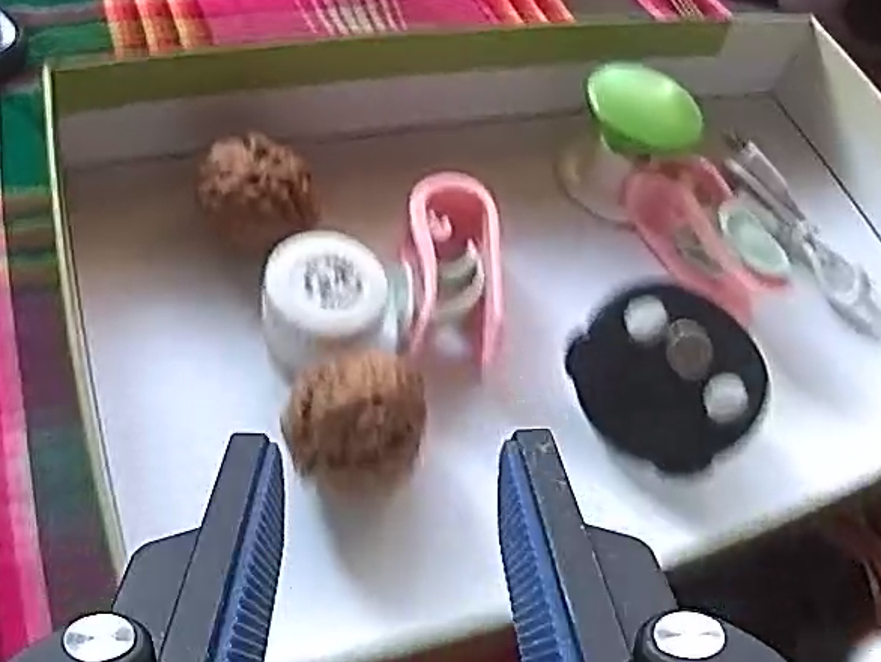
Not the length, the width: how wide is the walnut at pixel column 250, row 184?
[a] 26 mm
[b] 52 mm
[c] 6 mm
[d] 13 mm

a

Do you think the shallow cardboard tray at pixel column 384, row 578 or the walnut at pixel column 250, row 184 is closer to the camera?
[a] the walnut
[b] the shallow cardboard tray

b

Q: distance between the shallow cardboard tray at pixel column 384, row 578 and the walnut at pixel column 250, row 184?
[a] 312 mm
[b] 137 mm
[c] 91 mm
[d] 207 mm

c

